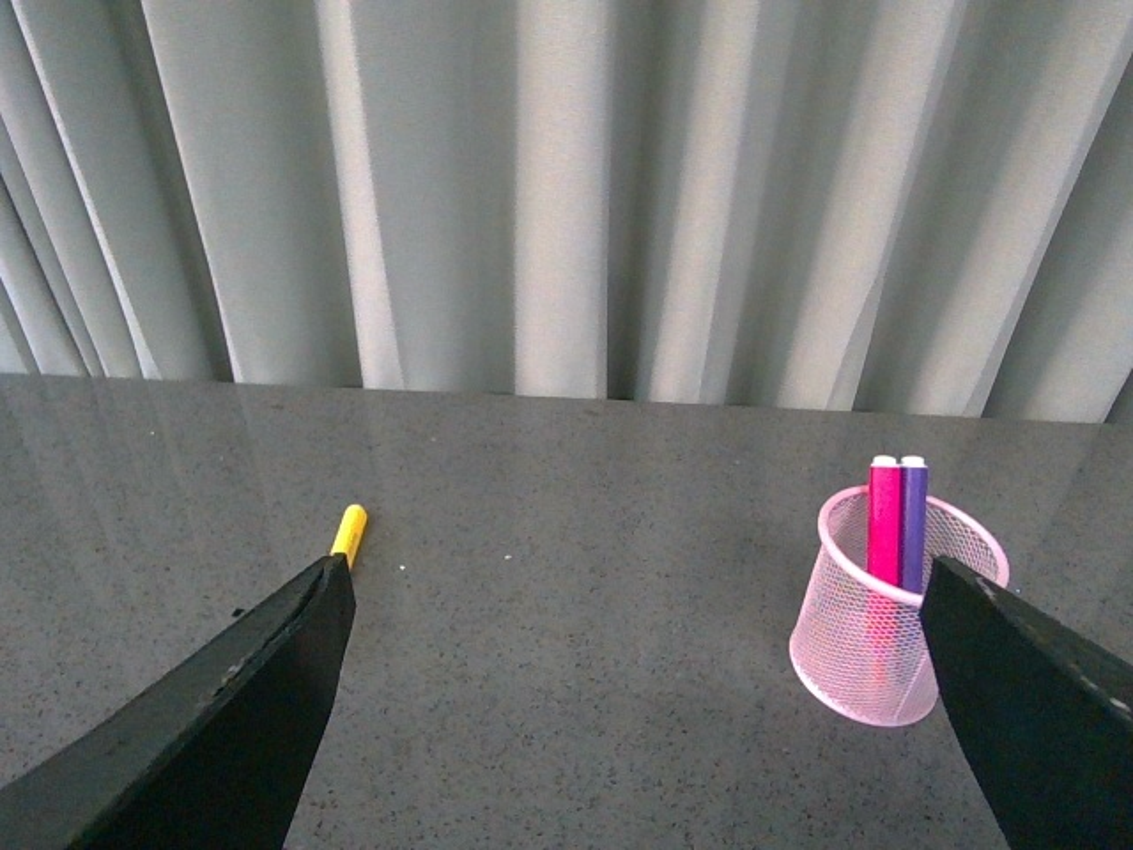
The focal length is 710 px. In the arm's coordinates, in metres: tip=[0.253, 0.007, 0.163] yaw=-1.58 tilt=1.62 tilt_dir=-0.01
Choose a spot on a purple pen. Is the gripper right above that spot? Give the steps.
Purple pen: pixel (914, 473)
Spot straight below the gripper: below the picture
Error right in the picture ≈ 0.172 m
Error up in the picture ≈ 0.229 m
Picture right, in the arm's axes = (cos(yaw), sin(yaw)) = (cos(-1.58), sin(-1.58)) = (-0.009, -1.000)
Picture up, in the arm's axes = (-sin(yaw), cos(yaw)) = (1.000, -0.009)
Move = error right * picture right + error up * picture up = 0.172 * (-0.009, -1.000) + 0.229 * (1.000, -0.009) = (0.227, -0.174) m
Goal = tip + move = (0.253, 0.007) + (0.227, -0.174) = (0.480, -0.167) m
Length of the move = sqrt(0.227^2 + (-0.174)^2) = 0.286 m
Lined up (within 0.02 m)? 0.286 >= 0.02, so no
